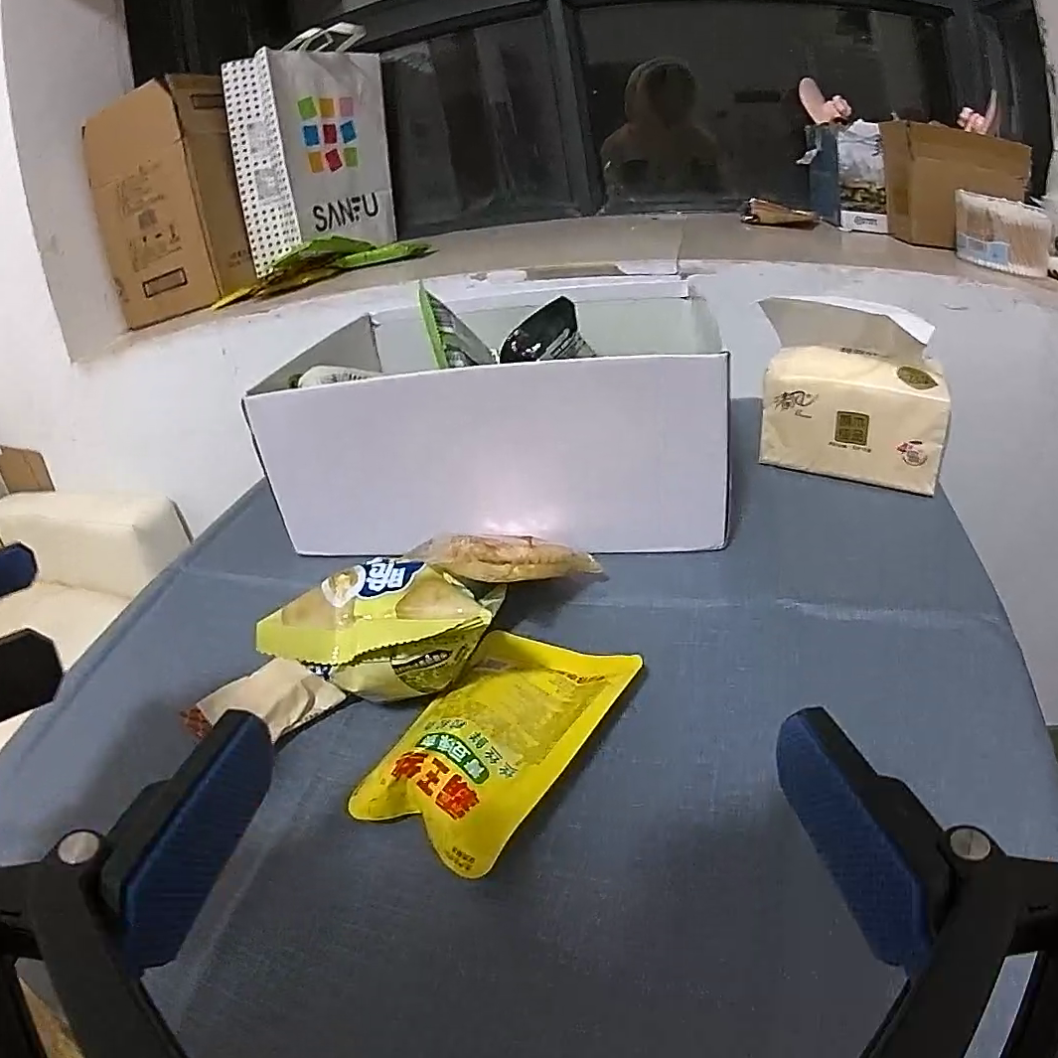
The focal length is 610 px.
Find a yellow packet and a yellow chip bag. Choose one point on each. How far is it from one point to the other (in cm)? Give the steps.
Yellow packet: pixel (488, 748), depth ≈ 23.0 cm
Yellow chip bag: pixel (388, 627), depth ≈ 23.9 cm
Difference in the image plane ≈ 6.1 cm
Depth difference = 23.9 - 23.0 = 0.9 cm
Distance = √(difference in the image plane² + depth difference²) = √(6.1² + 0.9²) = 6.2 cm
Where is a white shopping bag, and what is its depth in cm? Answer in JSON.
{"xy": [306, 107], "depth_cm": 76.5}
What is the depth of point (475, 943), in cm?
18.4
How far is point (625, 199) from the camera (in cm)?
95.6
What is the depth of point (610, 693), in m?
0.252
